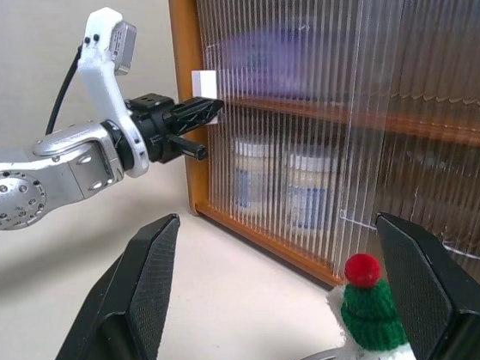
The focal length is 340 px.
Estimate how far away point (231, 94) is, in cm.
34.2
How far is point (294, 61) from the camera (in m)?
0.27
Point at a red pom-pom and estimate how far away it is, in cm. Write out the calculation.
Location: (362, 270)
Edge pixels: (344, 271), (379, 271)
Span in the image = 379 - 344 = 35 px
True span ~ 1.4 cm
Depth = focal length * true span / span in the image = 340 * 1.4 / 35 = 13.6 cm
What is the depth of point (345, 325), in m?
0.15
